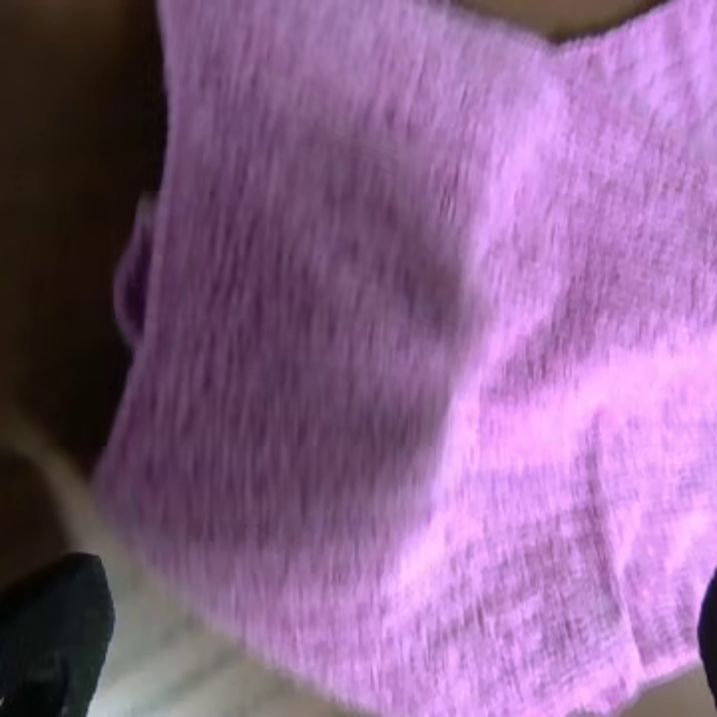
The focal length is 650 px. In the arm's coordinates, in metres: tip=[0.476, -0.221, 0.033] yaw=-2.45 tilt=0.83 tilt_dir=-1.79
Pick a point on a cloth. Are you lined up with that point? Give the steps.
Cloth: pixel (488, 271)
Where the gripper would land if lowered vertically: (337, 566)
Error right in the image ~ 0.041 m
Error up in the image ~ 0.053 m
Image right, in the arm's axes = (cos(yaw), sin(yaw)) = (cos(-2.45), sin(-2.45)) = (-0.770, -0.638)
Image up, in the arm's axes = (-sin(yaw), cos(yaw)) = (0.638, -0.770)
Move = error right * image right + error up * image up = 0.041 * (-0.770, -0.638) + 0.053 * (0.638, -0.770) = (0.002, -0.067) m
Goal = tip + move = (0.476, -0.221) + (0.002, -0.067) = (0.478, -0.288) m
Distance to move = sqrt(0.002**2 + (-0.067)**2) = 0.067 m
Lined up (within 0.02 m)? 0.067 >= 0.02, so no
